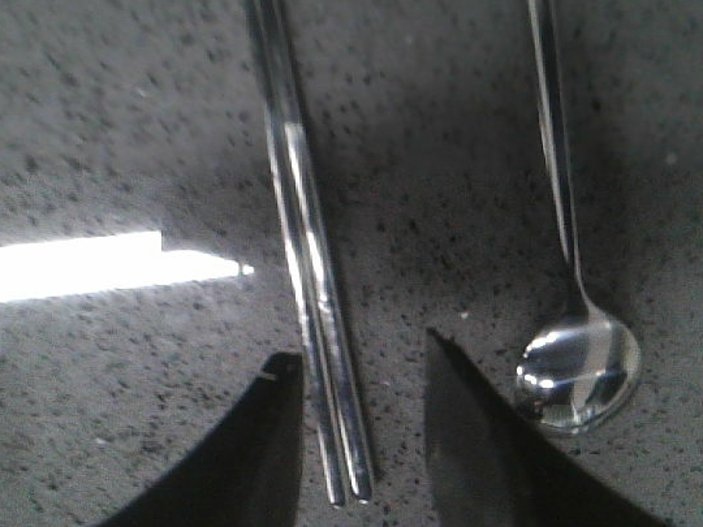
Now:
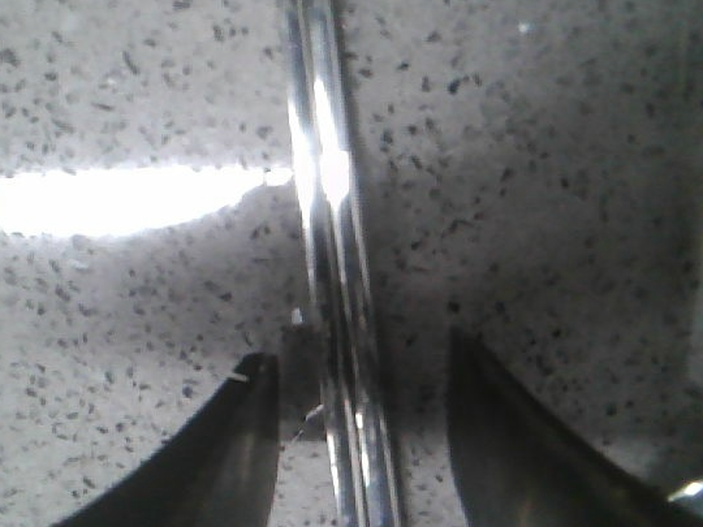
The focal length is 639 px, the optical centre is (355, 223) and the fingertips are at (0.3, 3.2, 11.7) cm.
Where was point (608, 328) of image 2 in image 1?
[486, 233]
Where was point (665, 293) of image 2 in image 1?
[520, 206]
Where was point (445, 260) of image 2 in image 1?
[372, 195]
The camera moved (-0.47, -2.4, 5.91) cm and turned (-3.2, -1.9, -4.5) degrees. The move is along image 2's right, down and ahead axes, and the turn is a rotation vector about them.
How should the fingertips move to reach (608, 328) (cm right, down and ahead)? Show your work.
Same point in image 1: (486, 233)
Lens distortion: small
Corrected for the turn = (486, 233) rotated by (3.2, 1.9, 4.5) degrees = (508, 208)
Parallax in y = 208 - 328 = -120 px
Pixels from centre = 208 - 223 = -15 px
Depth = (focal length * move down - pixels from centre * move ahead) / parallax = (639 * (-2.4) - (-15) * 5.91) / (-120) = (-1533.6 - (-88.65)) / (-120) = -1444.95 / (-120) = 12.0 cm
Right of the camera = (x - centre x) * depth / focal length = (608 - 355) * 12.0 / 639 = 4.8 cm
Down from the camera = (y - centre y) * depth / focal length = (328 - 223) * 12.0 / 639 = 2.0 cm
Offset = (right, down, depth) - fingertips = (4.8, 2.0, 12.0) - (0.3, 3.2, 11.7) = (4.5, -1.2, 0.3) cm
Between the fingers? maybe
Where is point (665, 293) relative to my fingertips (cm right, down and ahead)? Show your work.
Same point in image 1: (520, 206)
Lens distortion: small
Corrected for the turn = (520, 206) rotated by (3.2, 1.9, 4.5) degrees = (545, 184)
Parallax in x = 545 - 665 = -120 px
Pixels from centre = 545 - 355 = 190 px
Depth = (focal length * move right - pixels from centre * move ahead) / parallax = (639 * (-0.47) - 190 * 5.91) / (-120) = (-300.33 - 1122.9) / (-120) = -1423.23 / (-120) = 11.9 cm
Right of the camera = (x - centre x) * depth / focal length = (665 - 355) * 11.9 / 639 = 5.8 cm
Down from the camera = (y - centre y) * depth / focal length = (293 - 223) * 11.9 / 639 = 1.3 cm
Offset = (right, down, depth) - fingertips = (5.8, 1.3, 11.9) - (0.3, 3.2, 11.7) = (5.5, -1.9, 0.2) cm
Between the fingers? no
